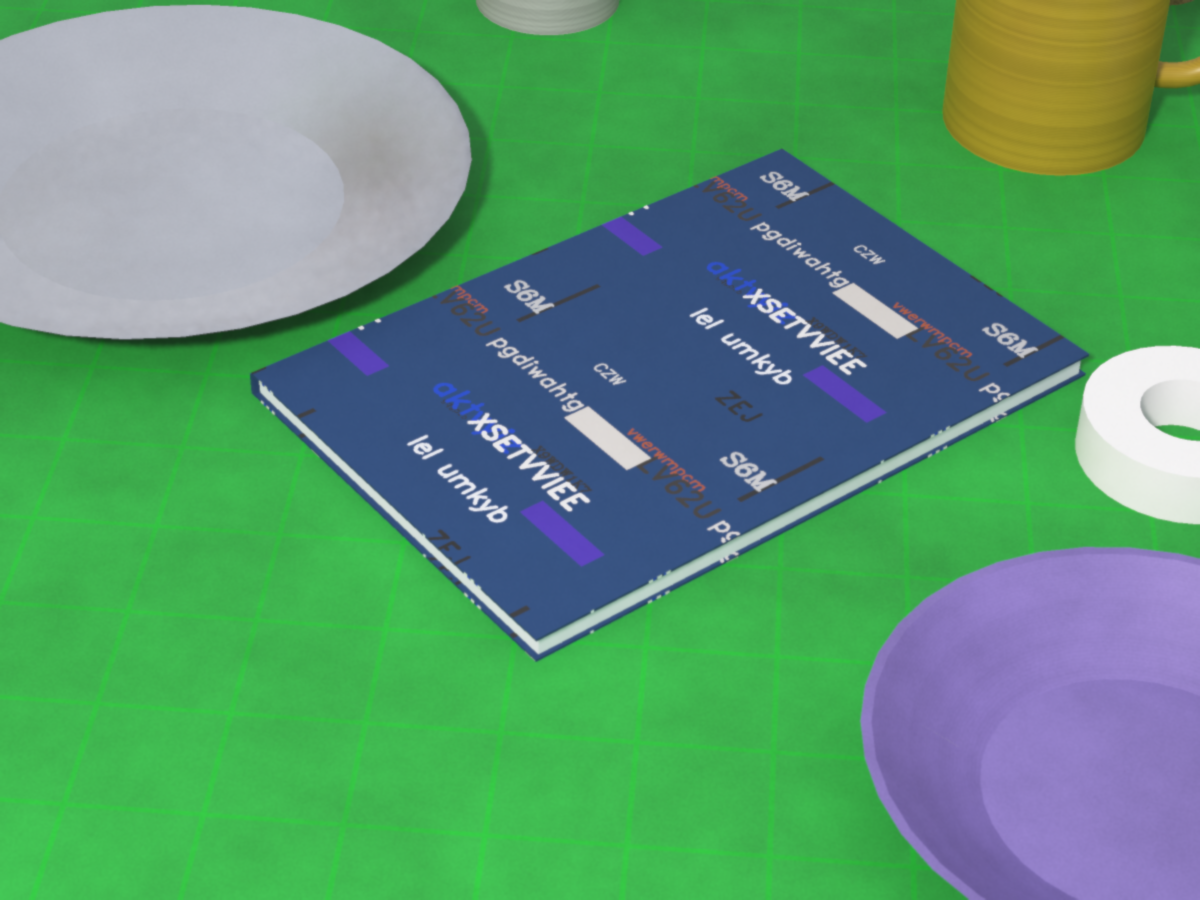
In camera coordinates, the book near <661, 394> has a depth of 81.2 centimetres.
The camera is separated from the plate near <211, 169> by 92.0 centimetres.
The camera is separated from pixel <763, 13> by 102.5 centimetres.
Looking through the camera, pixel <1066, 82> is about 90.9 centimetres away.
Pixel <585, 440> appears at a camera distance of 79.3 centimetres.
